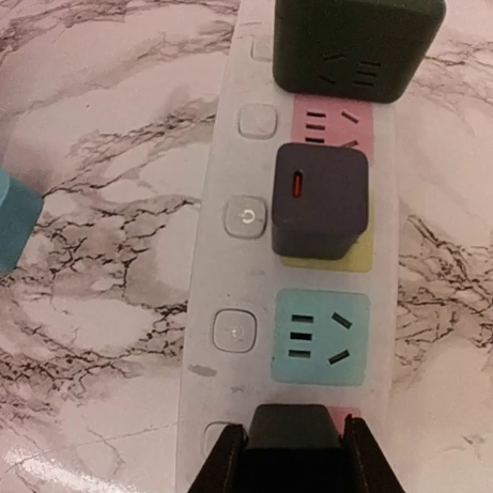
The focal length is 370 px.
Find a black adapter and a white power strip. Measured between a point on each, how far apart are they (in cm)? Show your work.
Black adapter: at (347, 48), depth ≈ 11.1 cm
White power strip: at (230, 376), depth ≈ 12.6 cm
Difference across the image ≈ 12.0 cm
Depth difference = 12.6 - 11.1 = 1.5 cm
Straight-line distance = √(difference across the image² + depth difference²) = √(12.0² + 1.5²) = 12.1 cm
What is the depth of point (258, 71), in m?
0.149
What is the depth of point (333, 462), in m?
0.077
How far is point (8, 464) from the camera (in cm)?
13.7
